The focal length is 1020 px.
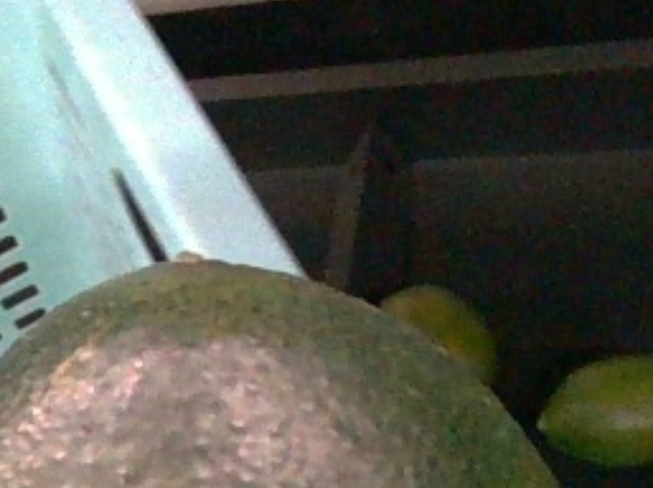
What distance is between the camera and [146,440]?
63 mm

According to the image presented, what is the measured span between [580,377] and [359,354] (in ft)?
1.65

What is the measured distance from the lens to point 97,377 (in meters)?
0.07

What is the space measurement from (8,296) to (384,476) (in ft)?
1.01

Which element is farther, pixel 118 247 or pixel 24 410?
pixel 118 247

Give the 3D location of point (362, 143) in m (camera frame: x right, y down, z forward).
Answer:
(0.022, -0.067, 0.710)

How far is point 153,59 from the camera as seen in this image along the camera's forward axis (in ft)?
0.72

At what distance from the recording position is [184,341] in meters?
0.07

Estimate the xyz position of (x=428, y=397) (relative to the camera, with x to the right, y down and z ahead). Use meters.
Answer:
(0.007, 0.011, 0.070)

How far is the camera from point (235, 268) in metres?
0.08

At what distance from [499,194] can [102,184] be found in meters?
0.47

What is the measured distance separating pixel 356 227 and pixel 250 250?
46.9 cm

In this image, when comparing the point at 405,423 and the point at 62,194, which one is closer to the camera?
the point at 405,423

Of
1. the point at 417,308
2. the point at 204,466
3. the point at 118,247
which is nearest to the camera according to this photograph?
the point at 204,466

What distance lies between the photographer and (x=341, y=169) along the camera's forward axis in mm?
736

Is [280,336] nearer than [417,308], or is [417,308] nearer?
[280,336]

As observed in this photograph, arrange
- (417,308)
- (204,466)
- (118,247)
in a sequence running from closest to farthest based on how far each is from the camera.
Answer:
1. (204,466)
2. (118,247)
3. (417,308)

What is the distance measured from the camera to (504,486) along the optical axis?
69 mm

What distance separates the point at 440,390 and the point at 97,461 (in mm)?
25

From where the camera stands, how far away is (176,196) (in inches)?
7.98

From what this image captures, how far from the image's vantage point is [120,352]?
6.7 cm

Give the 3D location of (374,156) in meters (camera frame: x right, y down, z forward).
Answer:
(0.030, -0.058, 0.705)
